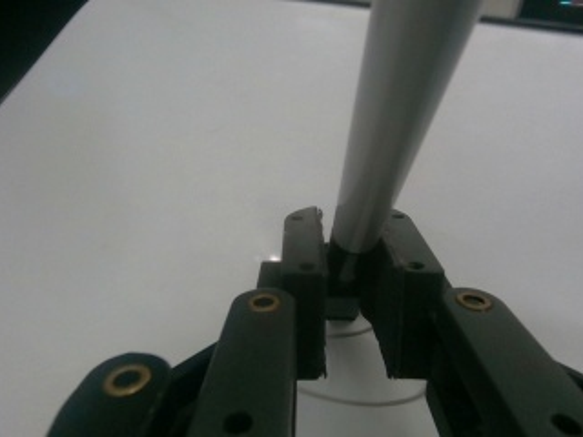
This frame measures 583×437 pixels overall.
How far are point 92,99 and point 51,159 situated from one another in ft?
0.128

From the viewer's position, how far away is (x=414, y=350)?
77 mm

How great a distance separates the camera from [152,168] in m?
0.179

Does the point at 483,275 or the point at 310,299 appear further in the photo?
the point at 483,275

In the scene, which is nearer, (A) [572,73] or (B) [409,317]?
(B) [409,317]

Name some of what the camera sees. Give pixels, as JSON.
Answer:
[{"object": "grey marker pen", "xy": [398, 117]}]

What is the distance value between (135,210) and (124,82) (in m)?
0.085

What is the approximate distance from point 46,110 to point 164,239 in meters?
0.131

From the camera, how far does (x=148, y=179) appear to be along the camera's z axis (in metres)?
0.177

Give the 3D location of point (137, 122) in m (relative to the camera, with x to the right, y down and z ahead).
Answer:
(-0.075, -0.047, 0.196)

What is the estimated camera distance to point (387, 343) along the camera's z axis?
3.19 inches

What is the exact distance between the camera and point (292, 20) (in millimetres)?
193

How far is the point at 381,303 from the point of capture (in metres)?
0.086

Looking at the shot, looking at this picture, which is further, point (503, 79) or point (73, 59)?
point (73, 59)

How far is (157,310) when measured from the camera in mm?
146

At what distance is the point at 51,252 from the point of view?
0.579 feet

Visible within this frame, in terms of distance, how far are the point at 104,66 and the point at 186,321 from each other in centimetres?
16.5

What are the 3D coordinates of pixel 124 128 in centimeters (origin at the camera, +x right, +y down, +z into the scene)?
(-8.2, -4.4, 19.8)
